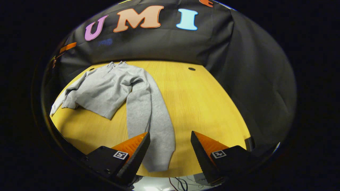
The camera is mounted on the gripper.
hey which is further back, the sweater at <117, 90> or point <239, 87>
The farther one is point <239, 87>.
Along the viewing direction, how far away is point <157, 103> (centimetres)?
Roughly 27.4 centimetres from the viewpoint.
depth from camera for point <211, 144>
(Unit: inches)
It's about 3.6 inches away.
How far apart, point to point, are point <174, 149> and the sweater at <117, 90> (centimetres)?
Estimated: 30.1 centimetres.
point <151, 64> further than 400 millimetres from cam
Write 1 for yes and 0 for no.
1
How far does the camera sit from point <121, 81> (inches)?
Approximately 12.1 inches.
